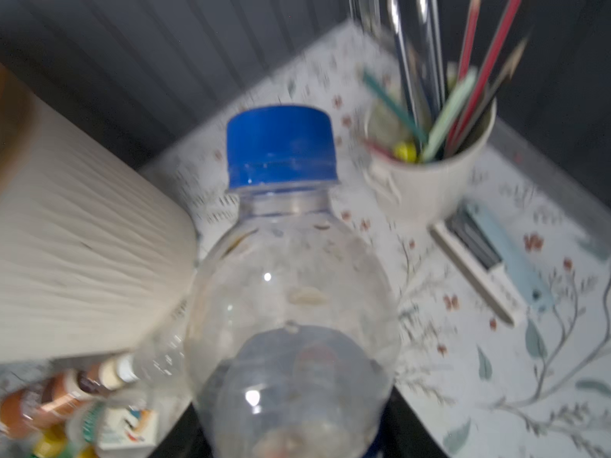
Determine whether the gripper is lined up with the pen cup to a tolerance of 5 cm.
No

What advance is still needed to bring the fingertips level with the pen cup? Give it in cm. Just the number.
14.5

